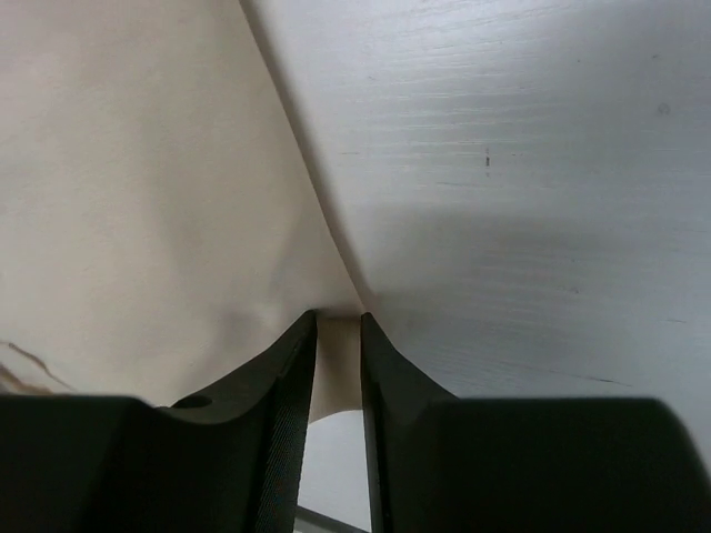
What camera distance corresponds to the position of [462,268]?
12.7cm

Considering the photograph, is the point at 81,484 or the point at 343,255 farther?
the point at 343,255

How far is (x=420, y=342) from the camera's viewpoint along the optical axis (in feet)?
0.49

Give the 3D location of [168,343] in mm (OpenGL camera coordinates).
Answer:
(-77, -29, -178)

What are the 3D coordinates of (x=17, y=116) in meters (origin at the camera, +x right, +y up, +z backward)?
(-0.110, 0.051, -0.140)

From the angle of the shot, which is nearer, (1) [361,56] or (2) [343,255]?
(1) [361,56]

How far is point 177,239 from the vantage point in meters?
0.15

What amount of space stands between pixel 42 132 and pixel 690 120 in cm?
18.0

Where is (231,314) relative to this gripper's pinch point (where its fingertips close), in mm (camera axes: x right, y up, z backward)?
(-39, 1, -11)

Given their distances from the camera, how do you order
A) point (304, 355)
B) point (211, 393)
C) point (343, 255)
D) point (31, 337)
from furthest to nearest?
point (31, 337), point (343, 255), point (304, 355), point (211, 393)

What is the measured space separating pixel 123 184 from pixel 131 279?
39 millimetres

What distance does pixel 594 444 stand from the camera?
33 millimetres

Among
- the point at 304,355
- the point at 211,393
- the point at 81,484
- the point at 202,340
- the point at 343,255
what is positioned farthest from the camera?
the point at 202,340

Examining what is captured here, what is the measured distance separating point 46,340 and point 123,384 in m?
0.04

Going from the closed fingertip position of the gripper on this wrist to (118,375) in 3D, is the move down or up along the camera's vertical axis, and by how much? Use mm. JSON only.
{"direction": "down", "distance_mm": 31}

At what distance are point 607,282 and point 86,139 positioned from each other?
0.16 m

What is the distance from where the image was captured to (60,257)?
0.559ft

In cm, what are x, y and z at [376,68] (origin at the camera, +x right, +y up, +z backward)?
(0.5, 4.9, -10.4)

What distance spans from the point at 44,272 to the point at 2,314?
0.04 meters

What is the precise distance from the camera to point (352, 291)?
0.479 ft

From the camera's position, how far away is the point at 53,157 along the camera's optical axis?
0.479 ft

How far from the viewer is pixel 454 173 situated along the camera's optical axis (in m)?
0.11

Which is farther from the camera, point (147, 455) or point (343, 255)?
point (343, 255)

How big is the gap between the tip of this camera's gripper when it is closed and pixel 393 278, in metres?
0.03

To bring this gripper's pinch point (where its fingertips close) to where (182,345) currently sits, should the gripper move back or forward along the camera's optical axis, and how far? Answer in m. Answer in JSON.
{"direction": "forward", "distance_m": 0.027}

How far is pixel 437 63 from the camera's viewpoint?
9.9cm

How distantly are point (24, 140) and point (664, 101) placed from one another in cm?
18.4
